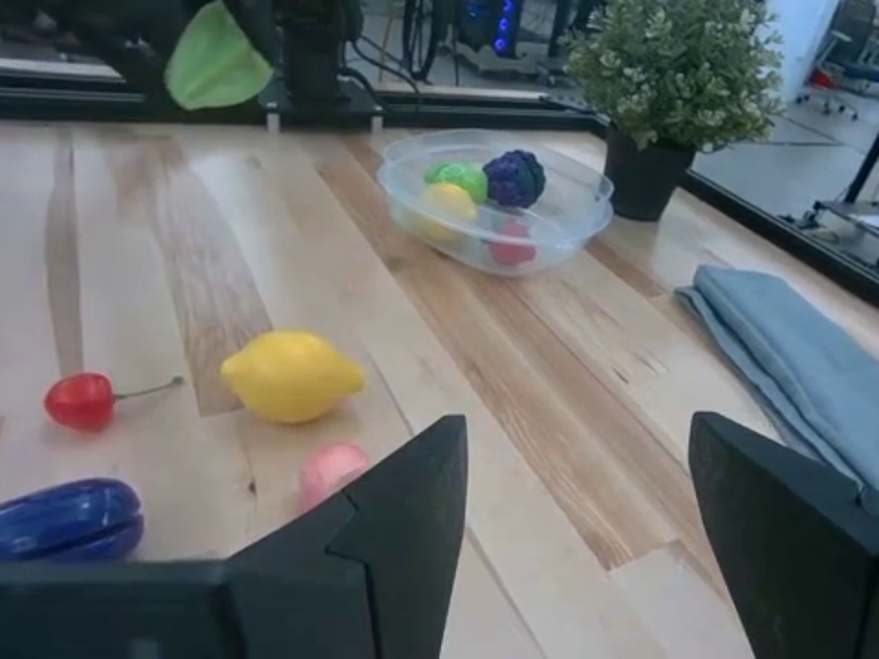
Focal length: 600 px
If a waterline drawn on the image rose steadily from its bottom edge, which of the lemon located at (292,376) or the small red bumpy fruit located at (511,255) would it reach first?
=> The lemon.
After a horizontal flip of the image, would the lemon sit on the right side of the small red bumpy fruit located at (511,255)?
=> Yes.
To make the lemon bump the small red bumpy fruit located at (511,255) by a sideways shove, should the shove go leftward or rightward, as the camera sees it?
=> Rightward.
